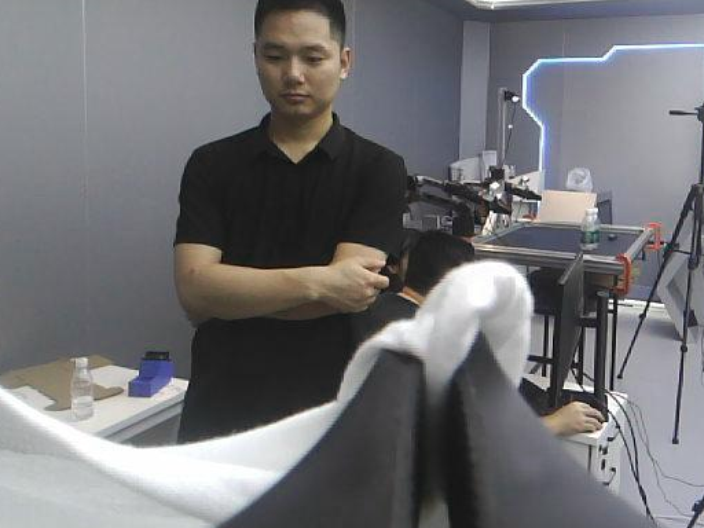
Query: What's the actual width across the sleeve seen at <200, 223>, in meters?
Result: 0.072m.
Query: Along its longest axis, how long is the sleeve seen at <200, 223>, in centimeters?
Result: 16.1cm.
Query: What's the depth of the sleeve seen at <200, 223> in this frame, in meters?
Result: 1.159m.
